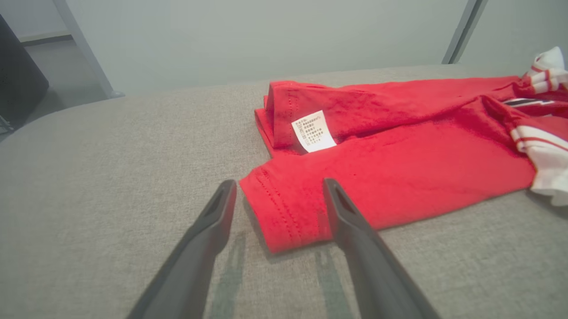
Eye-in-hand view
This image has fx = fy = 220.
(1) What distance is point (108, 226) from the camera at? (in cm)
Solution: 14.4 cm.
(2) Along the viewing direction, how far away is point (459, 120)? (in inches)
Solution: 7.4 in.
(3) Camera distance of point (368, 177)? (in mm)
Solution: 141 mm.
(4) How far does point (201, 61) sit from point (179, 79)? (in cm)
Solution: 8.0 cm.
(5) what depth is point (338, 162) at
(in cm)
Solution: 14.8 cm.
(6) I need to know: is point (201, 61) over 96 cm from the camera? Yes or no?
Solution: No.
